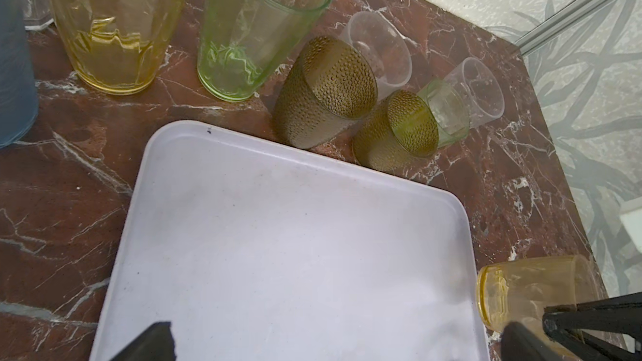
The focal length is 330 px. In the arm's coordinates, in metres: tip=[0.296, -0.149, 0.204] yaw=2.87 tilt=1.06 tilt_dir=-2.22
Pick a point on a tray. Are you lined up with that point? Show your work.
Tray: at (301, 260)
Where the gripper would land if lowered straight down: (198, 339)
Offset right in the picture ≈ 0.079 m
Offset up in the picture ≈ 0.060 m
Picture right, in the arm's axes = (cos(yaw), sin(yaw)) = (cos(2.87), sin(2.87)) = (-0.963, 0.268)
Picture up, in the arm's axes = (-sin(yaw), cos(yaw)) = (-0.268, -0.963)
Move = offset right × picture right + offset up × picture up = 0.079 × (-0.963, 0.268) + 0.060 × (-0.268, -0.963) = (-0.092, -0.037) m
New position = tip + move = (0.296, -0.149) + (-0.092, -0.037) = (0.204, -0.186) m
Distance to move = √((-0.092)² + (-0.037)²) = 0.099 m
Lined up (within 0.02 m)? 0.099 ≥ 0.02, so no
